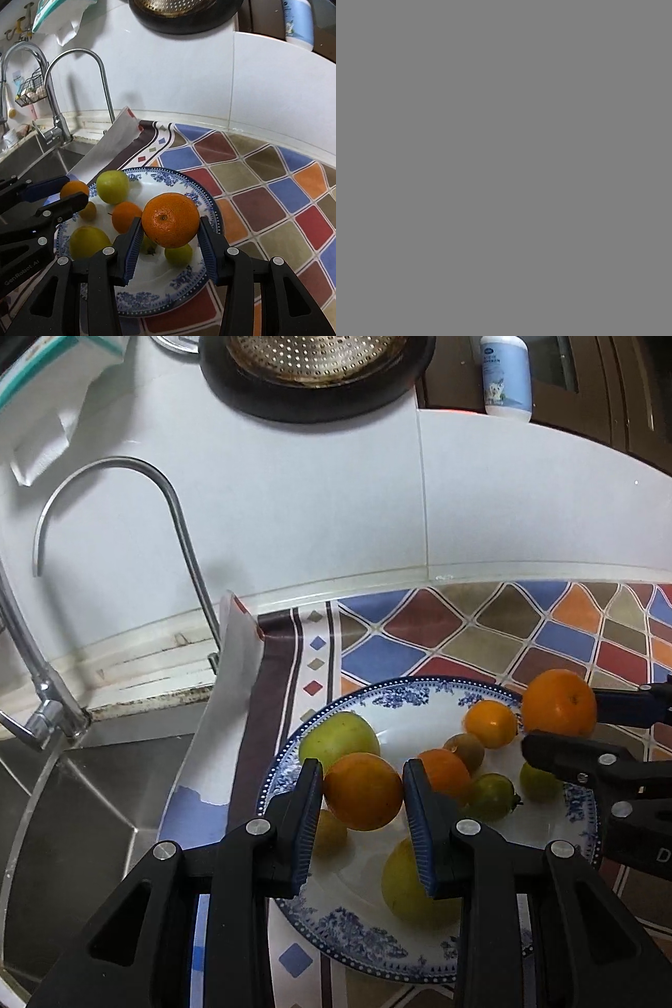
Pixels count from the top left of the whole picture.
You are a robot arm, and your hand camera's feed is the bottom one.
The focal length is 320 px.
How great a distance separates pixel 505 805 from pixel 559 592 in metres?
0.316

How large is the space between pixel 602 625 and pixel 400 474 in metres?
0.319

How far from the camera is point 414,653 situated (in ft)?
1.028

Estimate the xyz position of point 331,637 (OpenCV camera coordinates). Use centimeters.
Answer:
(-0.6, -3.8, 35.5)

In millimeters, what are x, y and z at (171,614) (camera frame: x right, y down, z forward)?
(-208, -73, 358)

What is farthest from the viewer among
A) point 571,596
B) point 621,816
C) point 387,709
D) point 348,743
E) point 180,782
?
point 571,596

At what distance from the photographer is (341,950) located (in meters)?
0.107

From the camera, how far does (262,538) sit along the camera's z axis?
0.318m

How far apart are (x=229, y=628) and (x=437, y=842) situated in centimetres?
24.9

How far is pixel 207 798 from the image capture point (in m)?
0.218

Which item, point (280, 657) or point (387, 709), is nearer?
point (387, 709)

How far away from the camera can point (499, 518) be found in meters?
0.308

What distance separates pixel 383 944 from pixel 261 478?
0.383 metres

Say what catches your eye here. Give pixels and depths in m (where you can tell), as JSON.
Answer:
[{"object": "blue-and-white plate", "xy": [360, 698], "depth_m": 0.254}, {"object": "large yellow-green fruit", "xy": [412, 884]}, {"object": "dark pan", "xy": [309, 372]}, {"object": "sink", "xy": [56, 802]}, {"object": "brownish small fruit", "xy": [463, 749], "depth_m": 0.180}, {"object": "bottle", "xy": [505, 377]}]

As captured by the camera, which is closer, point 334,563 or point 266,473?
point 266,473

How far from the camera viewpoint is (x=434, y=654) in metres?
0.305

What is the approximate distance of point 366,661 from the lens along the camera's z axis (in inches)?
12.41

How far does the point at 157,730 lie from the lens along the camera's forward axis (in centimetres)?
31.2
